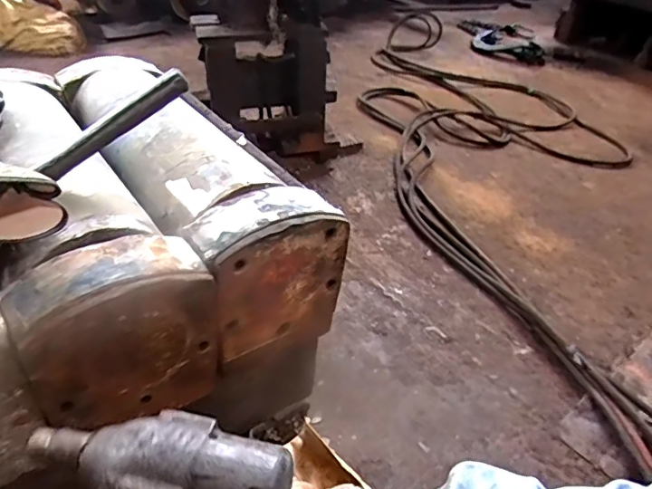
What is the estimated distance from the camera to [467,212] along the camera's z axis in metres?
1.575

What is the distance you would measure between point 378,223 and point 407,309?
14.06 inches

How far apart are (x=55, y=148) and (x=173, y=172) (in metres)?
0.126

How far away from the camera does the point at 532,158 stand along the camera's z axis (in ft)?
6.720

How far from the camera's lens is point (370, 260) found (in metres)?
1.310

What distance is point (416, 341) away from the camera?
1090 millimetres

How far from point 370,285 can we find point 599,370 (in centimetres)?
51.8

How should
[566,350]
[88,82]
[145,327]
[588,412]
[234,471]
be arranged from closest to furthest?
[234,471] < [145,327] < [88,82] < [588,412] < [566,350]

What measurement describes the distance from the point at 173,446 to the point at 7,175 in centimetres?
24.7

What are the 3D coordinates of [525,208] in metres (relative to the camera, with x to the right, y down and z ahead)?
(0.643, -0.115, 1.643)

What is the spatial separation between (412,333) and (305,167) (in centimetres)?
70.7

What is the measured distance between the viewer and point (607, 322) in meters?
1.257

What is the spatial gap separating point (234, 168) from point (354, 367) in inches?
22.79

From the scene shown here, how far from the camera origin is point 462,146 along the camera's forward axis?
6.529 feet

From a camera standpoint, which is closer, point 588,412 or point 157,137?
point 157,137

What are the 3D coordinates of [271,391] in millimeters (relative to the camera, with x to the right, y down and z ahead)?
(-87, 234, 813)

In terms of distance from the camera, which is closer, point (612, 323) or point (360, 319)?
point (360, 319)

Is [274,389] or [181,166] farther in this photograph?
[274,389]

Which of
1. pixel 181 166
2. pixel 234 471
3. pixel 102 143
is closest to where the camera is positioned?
pixel 234 471

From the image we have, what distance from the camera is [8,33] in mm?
2203

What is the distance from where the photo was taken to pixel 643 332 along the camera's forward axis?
4.058 feet

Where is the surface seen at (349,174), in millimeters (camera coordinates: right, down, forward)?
(76, -230, 1670)

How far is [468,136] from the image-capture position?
2.060 meters
